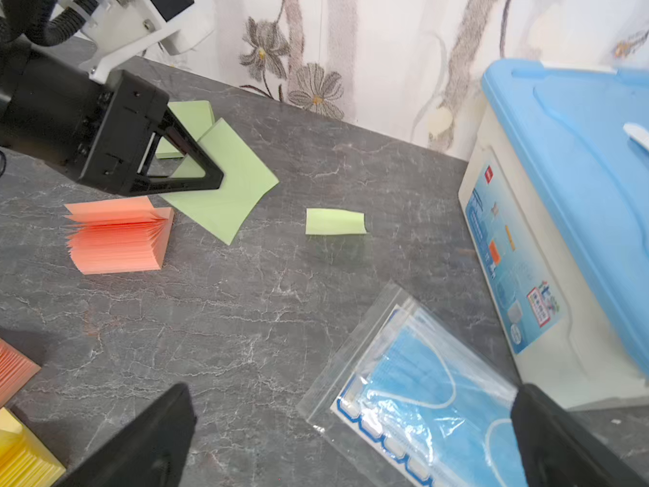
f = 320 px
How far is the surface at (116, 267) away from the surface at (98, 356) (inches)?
roughly 3.4 inches
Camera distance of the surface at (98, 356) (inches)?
13.5 inches or so.
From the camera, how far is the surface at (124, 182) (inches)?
8.5 inches, roughly.
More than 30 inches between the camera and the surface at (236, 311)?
no
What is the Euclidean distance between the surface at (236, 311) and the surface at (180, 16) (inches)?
It's about 10.3 inches.
